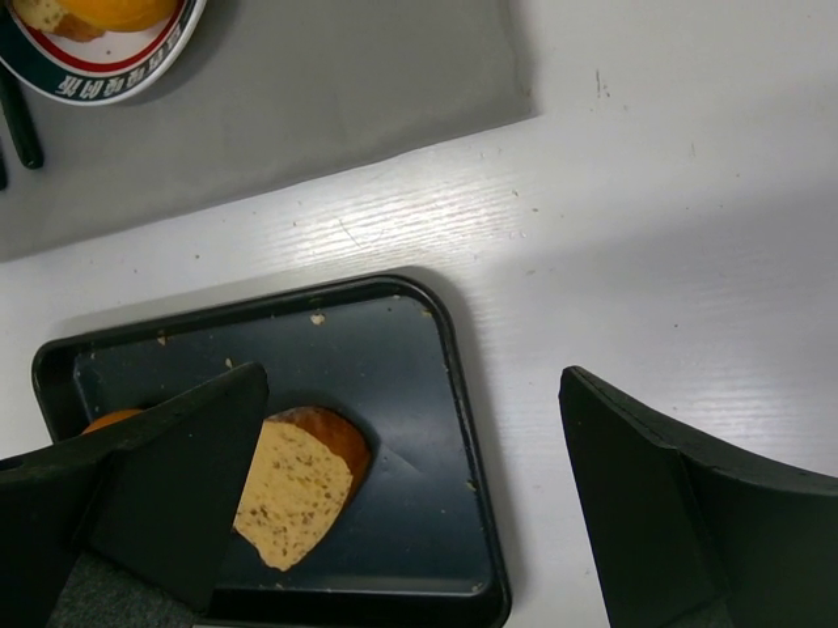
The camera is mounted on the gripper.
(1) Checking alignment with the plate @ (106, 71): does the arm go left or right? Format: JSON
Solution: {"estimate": "left"}
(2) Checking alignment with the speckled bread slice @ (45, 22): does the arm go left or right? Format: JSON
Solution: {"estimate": "left"}
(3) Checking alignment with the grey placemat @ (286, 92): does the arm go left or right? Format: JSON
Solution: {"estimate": "left"}
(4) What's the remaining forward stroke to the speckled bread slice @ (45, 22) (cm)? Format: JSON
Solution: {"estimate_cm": 24.2}
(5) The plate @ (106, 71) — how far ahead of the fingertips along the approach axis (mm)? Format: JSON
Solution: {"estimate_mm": 233}
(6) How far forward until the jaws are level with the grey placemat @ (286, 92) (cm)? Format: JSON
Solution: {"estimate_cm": 20.0}
